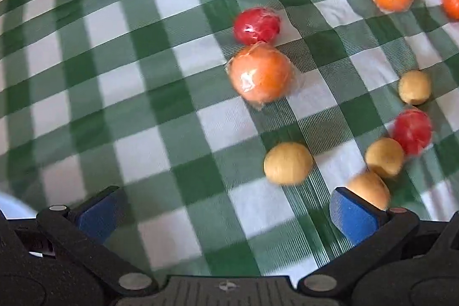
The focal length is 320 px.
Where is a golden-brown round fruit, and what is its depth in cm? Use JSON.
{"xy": [289, 162], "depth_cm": 17.7}
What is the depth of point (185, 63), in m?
0.220
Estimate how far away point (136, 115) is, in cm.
20.7
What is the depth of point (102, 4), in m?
0.239
